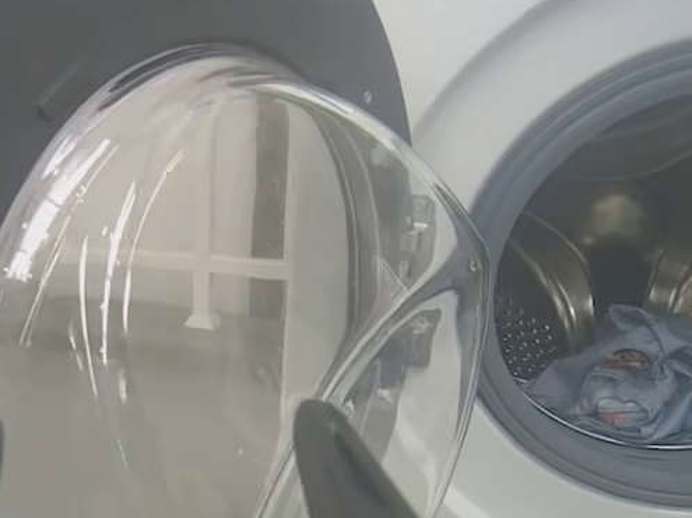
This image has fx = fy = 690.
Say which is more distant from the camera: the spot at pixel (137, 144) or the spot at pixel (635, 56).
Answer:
The spot at pixel (635, 56).
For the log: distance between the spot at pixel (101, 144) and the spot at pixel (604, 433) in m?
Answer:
0.553 metres.
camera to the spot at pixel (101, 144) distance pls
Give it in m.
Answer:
0.230 metres.
